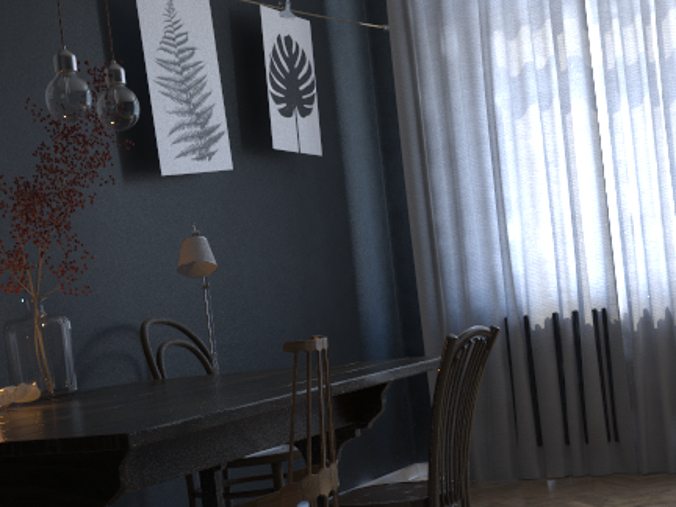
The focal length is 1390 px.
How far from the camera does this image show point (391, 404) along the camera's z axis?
6.49 metres

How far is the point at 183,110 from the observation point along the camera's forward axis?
199 inches

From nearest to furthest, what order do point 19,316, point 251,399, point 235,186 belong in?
point 251,399 < point 19,316 < point 235,186

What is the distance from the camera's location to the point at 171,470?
3.17m

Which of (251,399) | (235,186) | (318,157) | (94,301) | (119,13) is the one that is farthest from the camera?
(318,157)

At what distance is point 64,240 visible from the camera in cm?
454

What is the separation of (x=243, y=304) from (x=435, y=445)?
2.09 m

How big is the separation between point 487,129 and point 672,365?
1355 mm

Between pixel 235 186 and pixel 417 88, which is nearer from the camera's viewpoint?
pixel 235 186

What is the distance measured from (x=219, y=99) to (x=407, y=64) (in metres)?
1.39

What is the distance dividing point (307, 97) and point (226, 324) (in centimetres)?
110

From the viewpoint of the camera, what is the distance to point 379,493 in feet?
12.0

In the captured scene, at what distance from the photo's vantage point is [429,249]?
6.38 meters

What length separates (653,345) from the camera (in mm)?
5902

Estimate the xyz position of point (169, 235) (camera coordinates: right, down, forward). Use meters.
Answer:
(-0.59, -0.06, 5.06)

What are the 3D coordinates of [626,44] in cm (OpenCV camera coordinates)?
(123, -90, 588)

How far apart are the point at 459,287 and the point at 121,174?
198 centimetres

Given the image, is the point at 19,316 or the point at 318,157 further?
the point at 318,157

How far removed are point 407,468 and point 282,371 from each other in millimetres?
2508

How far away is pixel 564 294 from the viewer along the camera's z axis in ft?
20.0

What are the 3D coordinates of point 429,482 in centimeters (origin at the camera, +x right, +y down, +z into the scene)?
(23, 58, 347)

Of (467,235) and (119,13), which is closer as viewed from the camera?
(119,13)

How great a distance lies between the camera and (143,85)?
5.02 meters
